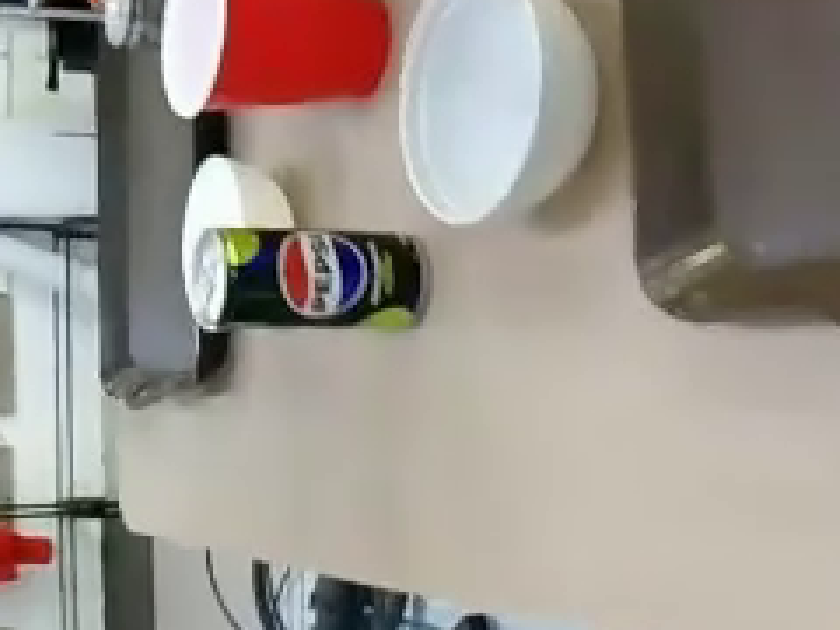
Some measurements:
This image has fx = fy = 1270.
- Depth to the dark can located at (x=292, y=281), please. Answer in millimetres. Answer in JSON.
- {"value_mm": 622}
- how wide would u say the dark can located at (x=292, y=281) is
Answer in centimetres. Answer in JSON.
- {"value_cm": 4.7}
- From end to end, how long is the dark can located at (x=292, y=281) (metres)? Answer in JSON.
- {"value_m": 0.119}
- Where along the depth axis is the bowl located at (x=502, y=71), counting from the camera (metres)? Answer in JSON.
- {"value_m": 0.542}
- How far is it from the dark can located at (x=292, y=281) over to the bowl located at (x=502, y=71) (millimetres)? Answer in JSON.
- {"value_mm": 149}
